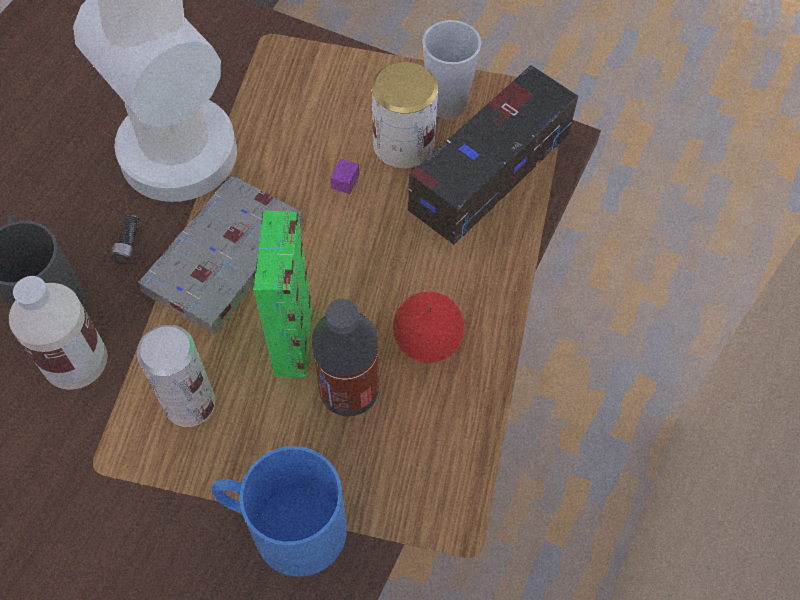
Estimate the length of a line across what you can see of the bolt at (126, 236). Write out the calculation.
Actual size ≈ 5.7 cm
Endpoints: (119, 263), (133, 215)
Size in the image = √((133 - 119)² + (263 - 215)²) = 50 px
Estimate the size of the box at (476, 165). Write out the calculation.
Actual size ≈ 22.7 cm
Endpoints: (421, 219), (561, 85)
Size in the image = √((561 - 421)² + (219 - 85)²) = 194 px
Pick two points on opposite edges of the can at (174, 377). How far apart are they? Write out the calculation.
Actual size ≈ 5.2 cm
Endpoints: (152, 388), (201, 364)
Size in the image = √((201 - 152)² + (388 - 364)²) = 55 px
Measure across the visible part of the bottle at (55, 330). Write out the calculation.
Actual size ≈ 6.6 cm
Endpoints: (27, 350), (85, 311)
Size in the image = √((85 - 27)² + (350 - 311)²) = 70 px
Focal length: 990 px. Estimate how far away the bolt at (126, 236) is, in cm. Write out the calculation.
Depth = focal length × actual size / size in the image = 990 × 5.7 / 50 = 112.9 cm
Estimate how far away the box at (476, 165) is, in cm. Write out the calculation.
Depth = focal length × actual size / size in the image = 990 × 22.7 / 194 = 115.8 cm
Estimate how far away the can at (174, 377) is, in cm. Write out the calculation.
Depth = focal length × actual size / size in the image = 990 × 5.2 / 55 = 93.6 cm
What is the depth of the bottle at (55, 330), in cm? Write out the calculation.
Depth = focal length × actual size / size in the image = 990 × 6.6 / 70 = 93.3 cm
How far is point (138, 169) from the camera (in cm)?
113.3
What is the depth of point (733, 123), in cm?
208.0
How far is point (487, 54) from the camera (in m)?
2.17
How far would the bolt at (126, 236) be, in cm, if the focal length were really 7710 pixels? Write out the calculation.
Depth = focal length × actual size / size in the image = 7710 × 5.7 / 50 = 878.9 cm
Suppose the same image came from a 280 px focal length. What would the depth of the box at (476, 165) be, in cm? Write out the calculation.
Depth = focal length × actual size / size in the image = 280 × 22.7 / 194 = 32.8 cm
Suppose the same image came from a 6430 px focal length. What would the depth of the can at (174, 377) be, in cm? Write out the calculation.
Depth = focal length × actual size / size in the image = 6430 × 5.2 / 55 = 607.9 cm
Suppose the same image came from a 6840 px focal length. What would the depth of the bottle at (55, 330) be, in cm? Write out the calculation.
Depth = focal length × actual size / size in the image = 6840 × 6.6 / 70 = 644.9 cm
